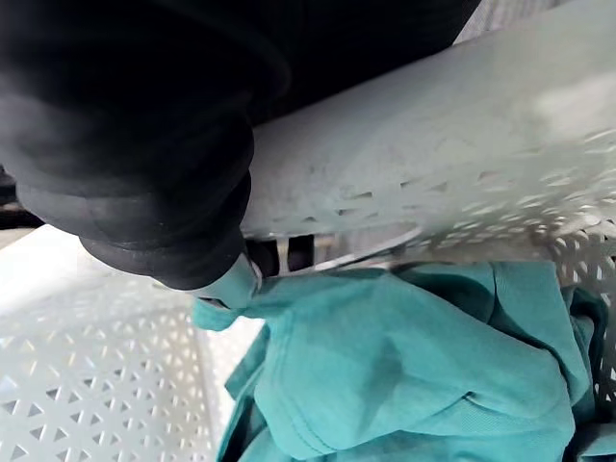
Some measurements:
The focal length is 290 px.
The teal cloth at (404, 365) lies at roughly 11.6 cm from the camera.
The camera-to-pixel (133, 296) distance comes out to 17.2 cm.
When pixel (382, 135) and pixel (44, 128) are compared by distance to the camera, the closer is pixel (44, 128).
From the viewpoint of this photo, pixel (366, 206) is 9.0 cm away.
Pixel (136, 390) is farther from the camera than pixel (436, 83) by 13.6 cm.
